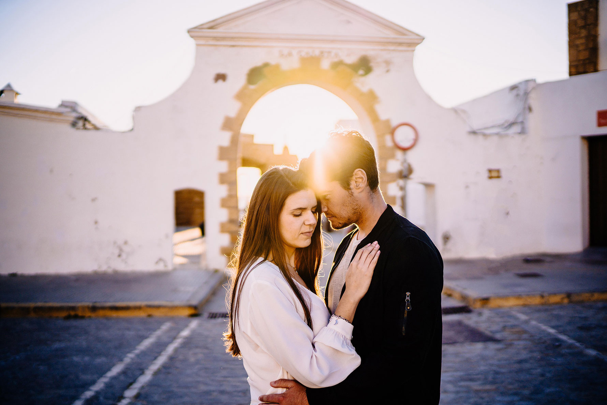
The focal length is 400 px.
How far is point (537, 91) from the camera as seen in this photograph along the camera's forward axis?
36.6ft

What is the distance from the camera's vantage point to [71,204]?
966cm

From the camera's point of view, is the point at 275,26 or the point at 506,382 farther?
the point at 275,26

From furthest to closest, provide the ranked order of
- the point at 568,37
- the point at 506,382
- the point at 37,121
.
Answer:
the point at 568,37 → the point at 37,121 → the point at 506,382

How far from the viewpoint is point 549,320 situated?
582 cm

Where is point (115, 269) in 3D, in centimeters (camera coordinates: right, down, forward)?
(-456, 161, 975)

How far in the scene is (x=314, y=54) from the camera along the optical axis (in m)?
10.2

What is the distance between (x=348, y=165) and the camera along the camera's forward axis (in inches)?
82.4

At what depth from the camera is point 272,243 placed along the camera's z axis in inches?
83.5

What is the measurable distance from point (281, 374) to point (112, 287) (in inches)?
285

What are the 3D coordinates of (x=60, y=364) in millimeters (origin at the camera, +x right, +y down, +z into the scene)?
(-2750, 1830, 4551)

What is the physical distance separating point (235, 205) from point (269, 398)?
8328 millimetres

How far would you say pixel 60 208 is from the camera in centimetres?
965

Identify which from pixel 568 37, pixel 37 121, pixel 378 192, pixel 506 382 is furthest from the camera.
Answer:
pixel 568 37

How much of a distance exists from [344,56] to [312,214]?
897 cm

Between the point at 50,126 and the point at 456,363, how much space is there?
9.95 meters

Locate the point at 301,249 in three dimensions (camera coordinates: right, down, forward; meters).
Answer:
(-0.01, 0.29, 2.50)

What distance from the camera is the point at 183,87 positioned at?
993cm

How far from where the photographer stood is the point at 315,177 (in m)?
2.20

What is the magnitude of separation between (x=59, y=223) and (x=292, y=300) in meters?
9.70

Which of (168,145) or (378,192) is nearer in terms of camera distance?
(378,192)

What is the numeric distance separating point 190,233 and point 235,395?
17628mm
